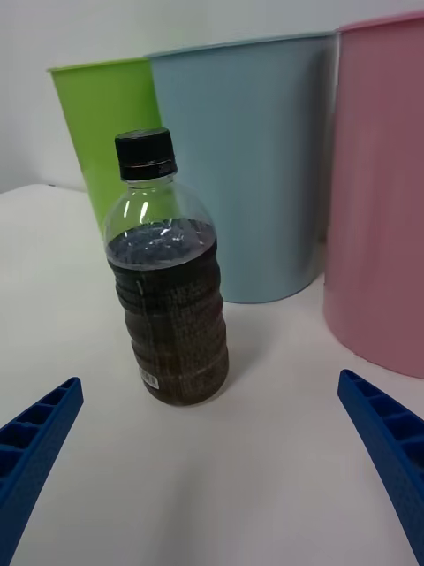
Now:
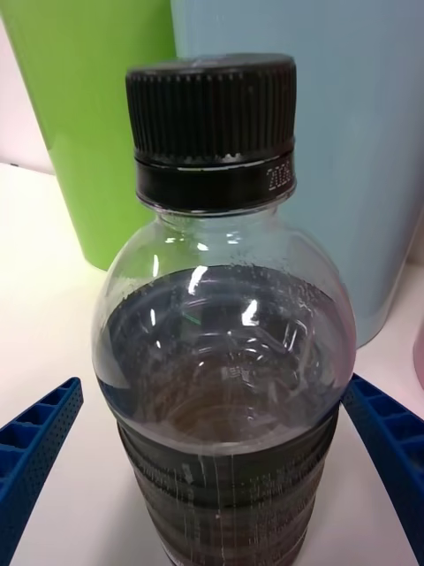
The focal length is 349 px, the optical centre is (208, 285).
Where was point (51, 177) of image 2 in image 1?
[83, 193]
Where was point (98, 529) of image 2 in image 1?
[108, 384]
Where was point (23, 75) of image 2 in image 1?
[68, 125]
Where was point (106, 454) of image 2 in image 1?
[114, 352]
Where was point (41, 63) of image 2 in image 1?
[79, 118]
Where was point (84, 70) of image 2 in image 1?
[105, 121]
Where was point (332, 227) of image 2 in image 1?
[247, 211]
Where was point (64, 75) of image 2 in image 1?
[93, 125]
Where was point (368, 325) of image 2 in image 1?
[290, 281]
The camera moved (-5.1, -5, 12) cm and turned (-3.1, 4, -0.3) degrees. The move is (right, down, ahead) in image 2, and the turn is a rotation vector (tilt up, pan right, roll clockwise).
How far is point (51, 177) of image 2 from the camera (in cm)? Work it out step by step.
Same point in image 1: (83, 193)
Lens distortion: small
Corrected for the turn = (83, 193) rotated by (3.1, -4, 0.3) degrees = (53, 169)
Parallax in y = 169 - 177 = -8 px, too small to triangulate
Depth by eye ~ 58.4 cm
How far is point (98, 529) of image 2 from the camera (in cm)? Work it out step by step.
Same point in image 1: (108, 384)
Lens distortion: small
Corrected for the turn = (108, 384) rotated by (3.1, -4, 0.3) degrees = (82, 365)
Parallax in y = 365 - 529 = -164 px
Pixels from centre = 365 - 285 = 80 px
Depth = (focal length * move down - pixels from centre * move ahead) / parallax = (349 * (-5) - 80 * 12) / (-164) = (-1745 - 960) / (-164) = -2705 / (-164) = 16.5 cm
